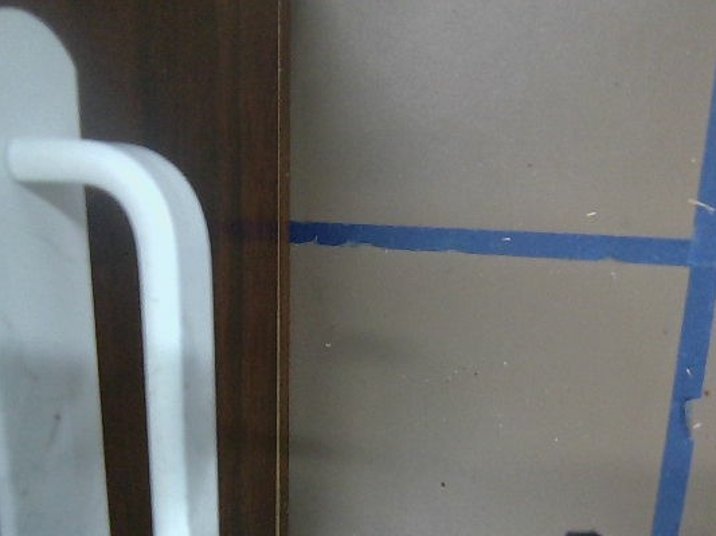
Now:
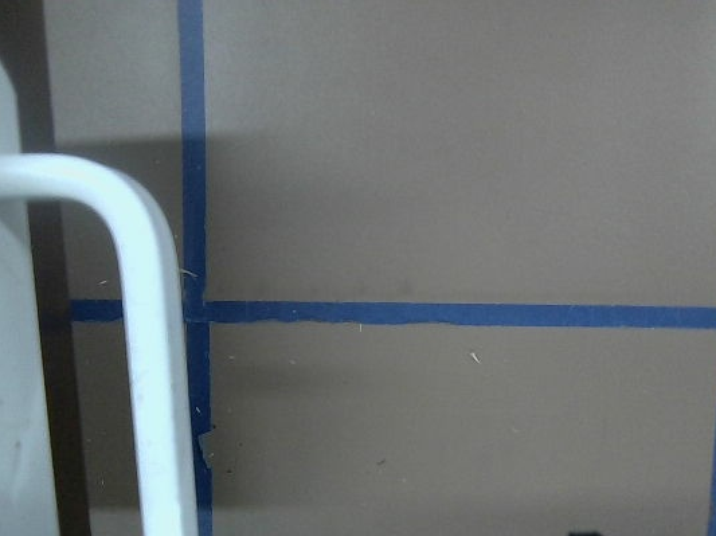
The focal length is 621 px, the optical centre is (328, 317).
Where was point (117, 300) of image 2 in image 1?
[604, 235]
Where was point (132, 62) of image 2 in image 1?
out of view
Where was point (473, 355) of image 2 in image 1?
out of view
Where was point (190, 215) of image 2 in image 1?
out of view
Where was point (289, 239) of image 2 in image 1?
out of view
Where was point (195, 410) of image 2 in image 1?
[684, 372]
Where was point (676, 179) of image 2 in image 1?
out of view
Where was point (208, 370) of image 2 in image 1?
[711, 325]
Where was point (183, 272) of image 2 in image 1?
[695, 204]
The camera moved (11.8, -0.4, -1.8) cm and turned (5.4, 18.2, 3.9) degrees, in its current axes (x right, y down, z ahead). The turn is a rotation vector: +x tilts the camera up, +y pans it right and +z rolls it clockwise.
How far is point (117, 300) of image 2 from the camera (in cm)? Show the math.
Same point in image 1: (604, 235)
Lens distortion: small
Without the rotation = (604, 235) rotated by (-5.4, -18.2, -3.9) degrees = (386, 288)
Parallax in x = 386 - 117 = 269 px
Pixels from centre = 386 - 328 = 58 px
Depth = (focal length · move right - pixels from centre · move ahead) / parallax = (621 · 11.8 - 58 · (-1.8)) / 269 = (7327.8 - (-104.4)) / 269 = 7432.2 / 269 = 27.6 cm
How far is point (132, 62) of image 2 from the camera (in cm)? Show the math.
Same point in image 1: out of view, so can't triangulate
Depth ≈ 26.3 cm
